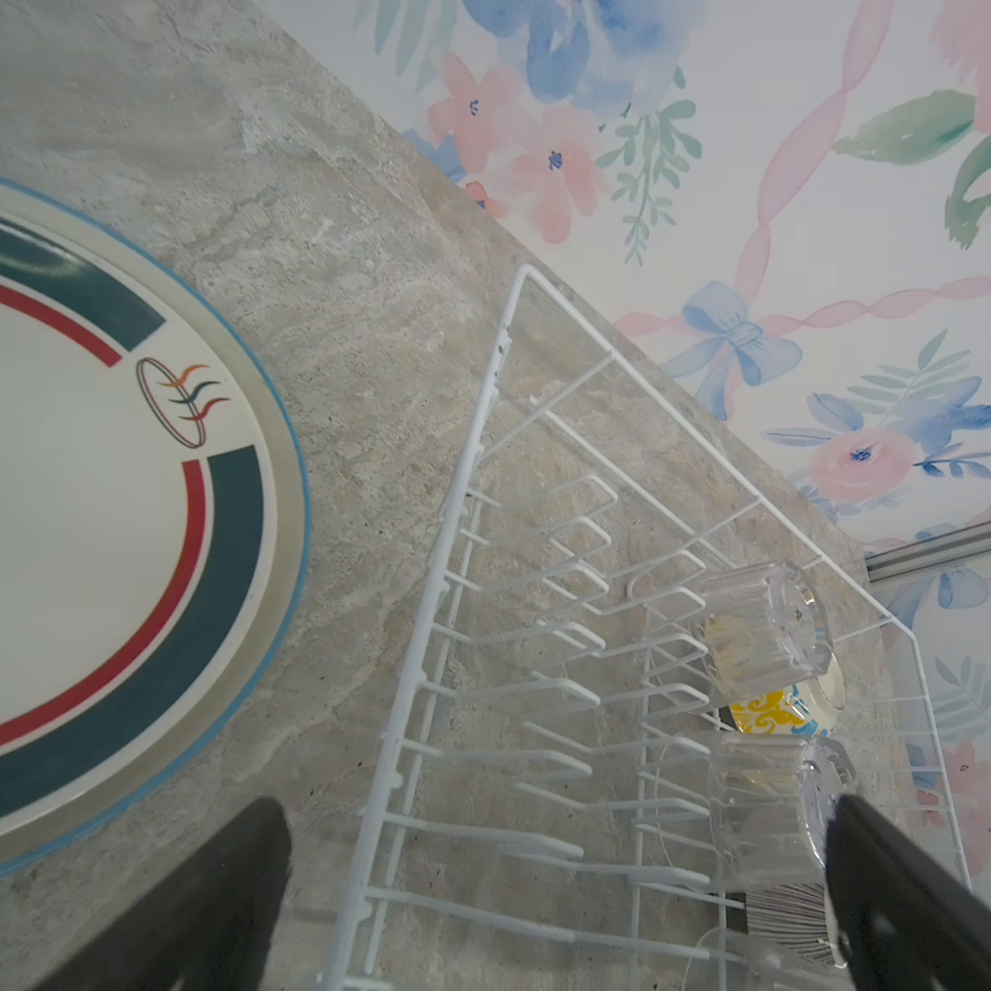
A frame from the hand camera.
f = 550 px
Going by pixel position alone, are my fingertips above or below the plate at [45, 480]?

The fingertips appear below the plate at [45, 480] in the photo.

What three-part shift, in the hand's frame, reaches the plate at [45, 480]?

I'd say 16.9 cm left, 1.3 cm up and 11.0 cm forward.

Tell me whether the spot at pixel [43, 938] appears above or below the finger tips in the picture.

The spot at pixel [43, 938] appears below the finger tips in the picture.

